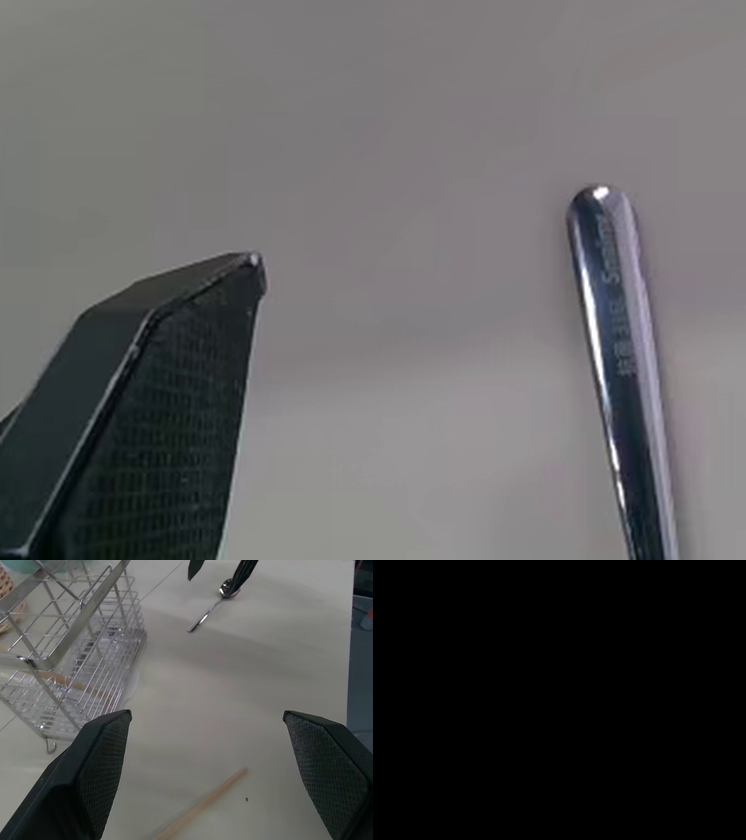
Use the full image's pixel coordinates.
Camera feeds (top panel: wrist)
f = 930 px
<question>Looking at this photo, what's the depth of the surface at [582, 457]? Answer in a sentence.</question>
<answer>Along the camera's viewing axis, the surface at [582, 457] is 15.2 cm out.</answer>
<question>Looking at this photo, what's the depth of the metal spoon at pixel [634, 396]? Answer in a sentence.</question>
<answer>Along the camera's viewing axis, the metal spoon at pixel [634, 396] is 15.4 cm out.</answer>
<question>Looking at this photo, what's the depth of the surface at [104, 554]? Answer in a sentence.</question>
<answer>Along the camera's viewing axis, the surface at [104, 554] is 6.6 cm out.</answer>
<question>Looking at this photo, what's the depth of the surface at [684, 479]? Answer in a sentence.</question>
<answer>Along the camera's viewing axis, the surface at [684, 479] is 15.0 cm out.</answer>
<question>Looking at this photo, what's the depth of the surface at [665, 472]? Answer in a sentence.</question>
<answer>Along the camera's viewing axis, the surface at [665, 472] is 15.0 cm out.</answer>
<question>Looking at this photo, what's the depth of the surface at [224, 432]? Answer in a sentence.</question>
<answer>Along the camera's viewing axis, the surface at [224, 432] is 9.1 cm out.</answer>
